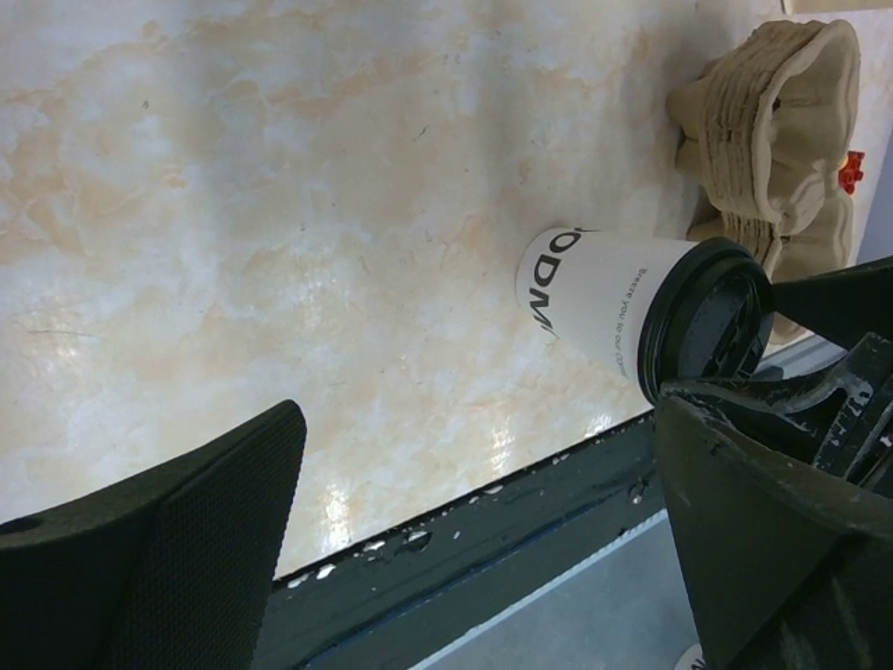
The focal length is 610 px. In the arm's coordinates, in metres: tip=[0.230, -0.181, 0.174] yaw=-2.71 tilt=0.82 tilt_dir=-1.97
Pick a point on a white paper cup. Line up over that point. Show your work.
White paper cup: pixel (655, 303)
Spot straight below the gripper: (255, 279)
Gap right in the image ~ 0.144 m
Gap up in the image ~ -0.012 m
Image right, in the arm's axes = (cos(yaw), sin(yaw)) = (cos(-2.71), sin(-2.71)) = (-0.908, -0.418)
Image up, in the arm's axes = (-sin(yaw), cos(yaw)) = (0.418, -0.908)
Move = gap right * image right + gap up * image up = 0.144 * (-0.908, -0.418) + (-0.012) * (0.418, -0.908) = (-0.136, -0.049) m
New position = tip + move = (0.230, -0.181) + (-0.136, -0.049) = (0.094, -0.230) m
Distance to move = sqrt((-0.136)**2 + (-0.049)**2) = 0.145 m
Lined up before the move (within 0.02 m)? 0.145 >= 0.02, so no
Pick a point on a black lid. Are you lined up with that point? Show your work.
Black lid: pixel (709, 317)
Spot straight below the gripper: (255, 279)
Gap right in the image ~ 0.166 m
Gap up in the image ~ -0.019 m
Image right, in the arm's axes = (cos(yaw), sin(yaw)) = (cos(-2.71), sin(-2.71)) = (-0.908, -0.418)
Image up, in the arm's axes = (-sin(yaw), cos(yaw)) = (0.418, -0.908)
Move = gap right * image right + gap up * image up = 0.166 * (-0.908, -0.418) + (-0.019) * (0.418, -0.908) = (-0.159, -0.052) m
New position = tip + move = (0.230, -0.181) + (-0.159, -0.052) = (0.071, -0.233) m
Distance to move = sqrt((-0.159)**2 + (-0.052)**2) = 0.167 m
Lined up (within 0.02 m)? 0.167 >= 0.02, so no
